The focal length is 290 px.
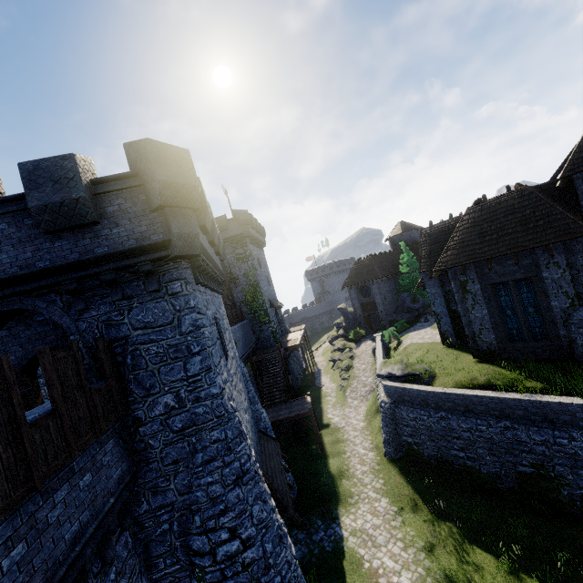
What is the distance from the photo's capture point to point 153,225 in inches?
325

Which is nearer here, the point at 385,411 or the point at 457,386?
the point at 457,386

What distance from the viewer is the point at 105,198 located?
26.7ft

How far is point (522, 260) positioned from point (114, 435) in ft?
62.6

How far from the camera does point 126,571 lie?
24.1 feet

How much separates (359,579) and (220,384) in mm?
10489

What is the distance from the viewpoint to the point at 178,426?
852 cm

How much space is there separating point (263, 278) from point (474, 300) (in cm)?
2660

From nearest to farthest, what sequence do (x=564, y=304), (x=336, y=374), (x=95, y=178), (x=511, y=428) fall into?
1. (x=95, y=178)
2. (x=511, y=428)
3. (x=564, y=304)
4. (x=336, y=374)

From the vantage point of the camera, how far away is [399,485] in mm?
15820

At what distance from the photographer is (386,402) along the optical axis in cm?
1805

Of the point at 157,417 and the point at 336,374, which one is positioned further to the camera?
the point at 336,374

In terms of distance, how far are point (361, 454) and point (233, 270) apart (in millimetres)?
24594

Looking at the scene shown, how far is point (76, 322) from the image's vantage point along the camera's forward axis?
326 inches

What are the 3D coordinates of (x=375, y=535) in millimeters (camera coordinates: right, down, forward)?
(3945, 11409, 13648)

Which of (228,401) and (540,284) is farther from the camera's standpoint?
(540,284)

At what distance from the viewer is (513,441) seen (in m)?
12.5

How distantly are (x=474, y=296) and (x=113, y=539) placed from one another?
19.0 m

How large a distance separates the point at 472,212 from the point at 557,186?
3908mm

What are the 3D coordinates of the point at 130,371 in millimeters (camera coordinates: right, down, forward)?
(-4641, 2301, 8414)

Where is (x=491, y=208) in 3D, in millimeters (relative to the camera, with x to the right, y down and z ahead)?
(11511, -4798, 16781)

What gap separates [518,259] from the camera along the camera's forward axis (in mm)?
15297

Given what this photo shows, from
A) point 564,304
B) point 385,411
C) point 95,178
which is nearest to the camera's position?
point 95,178
